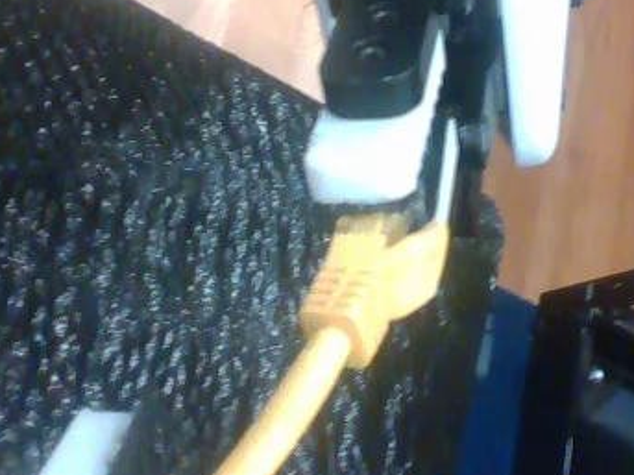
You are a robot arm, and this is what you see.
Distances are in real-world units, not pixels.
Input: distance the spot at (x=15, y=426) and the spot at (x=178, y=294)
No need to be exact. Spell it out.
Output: Nine centimetres.
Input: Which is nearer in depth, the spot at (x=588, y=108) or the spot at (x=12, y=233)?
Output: The spot at (x=12, y=233).
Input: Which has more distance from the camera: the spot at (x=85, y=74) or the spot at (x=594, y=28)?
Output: The spot at (x=594, y=28).
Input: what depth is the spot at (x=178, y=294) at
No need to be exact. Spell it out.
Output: Fifty-one centimetres.
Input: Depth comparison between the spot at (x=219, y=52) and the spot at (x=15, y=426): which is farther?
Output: The spot at (x=219, y=52).
